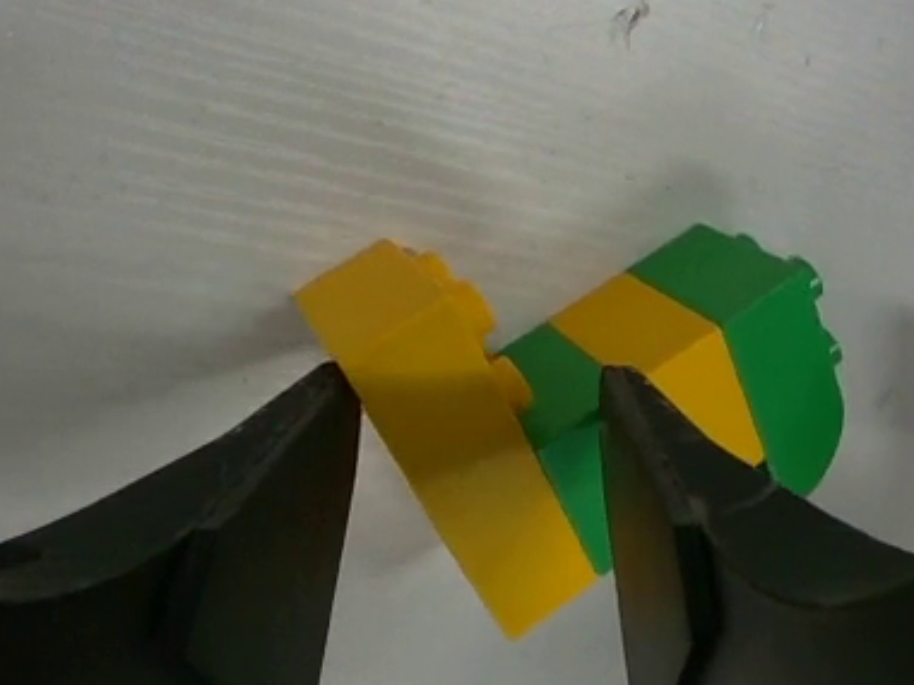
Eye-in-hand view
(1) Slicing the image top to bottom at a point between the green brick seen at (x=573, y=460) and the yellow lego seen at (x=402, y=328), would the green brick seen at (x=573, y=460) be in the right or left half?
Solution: right
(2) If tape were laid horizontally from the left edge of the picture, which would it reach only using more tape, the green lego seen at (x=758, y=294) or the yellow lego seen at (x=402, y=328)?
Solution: the green lego
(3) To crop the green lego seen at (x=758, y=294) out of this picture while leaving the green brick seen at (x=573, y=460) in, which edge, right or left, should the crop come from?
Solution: right
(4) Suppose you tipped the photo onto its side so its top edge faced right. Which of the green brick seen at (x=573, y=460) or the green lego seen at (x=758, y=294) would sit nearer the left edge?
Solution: the green brick
